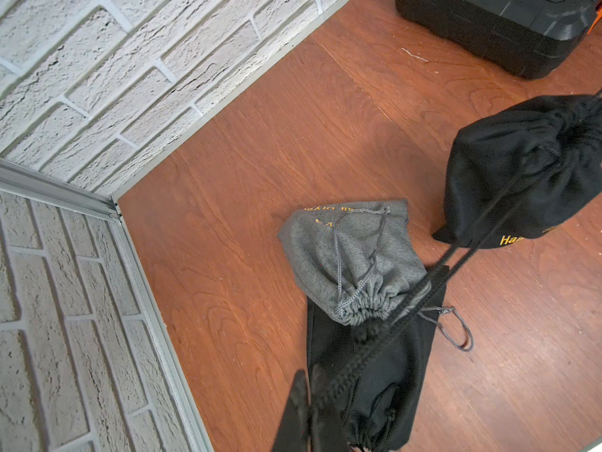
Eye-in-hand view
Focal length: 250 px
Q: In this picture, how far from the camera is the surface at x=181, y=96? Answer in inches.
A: Roughly 20.2 in.
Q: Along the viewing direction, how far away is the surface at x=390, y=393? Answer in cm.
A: Roughly 27.5 cm.
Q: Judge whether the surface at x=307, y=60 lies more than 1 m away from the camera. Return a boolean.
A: False
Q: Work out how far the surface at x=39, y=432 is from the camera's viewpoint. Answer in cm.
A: Roughly 28.4 cm.
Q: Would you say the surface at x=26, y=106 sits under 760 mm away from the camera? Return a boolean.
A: True
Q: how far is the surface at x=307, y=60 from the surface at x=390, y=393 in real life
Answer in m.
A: Roughly 0.536 m.
